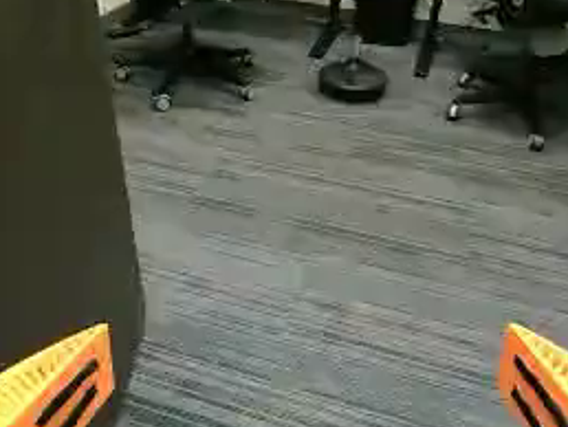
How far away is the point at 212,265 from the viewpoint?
4.926ft

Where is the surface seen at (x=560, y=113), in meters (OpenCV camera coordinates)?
(1.248, -0.456, 2.351)

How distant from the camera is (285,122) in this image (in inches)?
85.51

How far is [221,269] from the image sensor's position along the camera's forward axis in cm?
148.9

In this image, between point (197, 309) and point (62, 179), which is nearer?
point (62, 179)

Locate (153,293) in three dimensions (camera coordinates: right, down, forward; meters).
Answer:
(-0.350, 0.213, 1.402)

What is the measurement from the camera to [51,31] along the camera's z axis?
683 mm

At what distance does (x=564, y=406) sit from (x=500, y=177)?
192.8cm

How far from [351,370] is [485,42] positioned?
240.9 cm

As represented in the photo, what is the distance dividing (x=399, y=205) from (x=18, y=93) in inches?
52.69

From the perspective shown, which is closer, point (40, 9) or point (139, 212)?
point (40, 9)

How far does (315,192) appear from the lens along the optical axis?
1.793 m

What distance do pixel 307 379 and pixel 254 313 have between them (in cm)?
23.6

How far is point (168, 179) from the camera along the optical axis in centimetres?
181.2

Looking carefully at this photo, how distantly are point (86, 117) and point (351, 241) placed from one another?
3.195 feet

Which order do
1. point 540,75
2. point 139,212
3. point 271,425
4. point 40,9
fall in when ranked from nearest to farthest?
point 40,9 → point 271,425 → point 139,212 → point 540,75

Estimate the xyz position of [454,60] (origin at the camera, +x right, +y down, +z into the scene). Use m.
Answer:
(0.906, -0.817, 2.777)

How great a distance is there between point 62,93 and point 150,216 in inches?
37.17

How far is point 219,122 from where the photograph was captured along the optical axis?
2145 mm

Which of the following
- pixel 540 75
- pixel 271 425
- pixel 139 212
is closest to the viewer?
pixel 271 425

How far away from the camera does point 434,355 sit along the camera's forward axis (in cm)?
128.5

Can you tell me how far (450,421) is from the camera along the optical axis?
1148 mm

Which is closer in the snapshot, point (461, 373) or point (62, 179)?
point (62, 179)
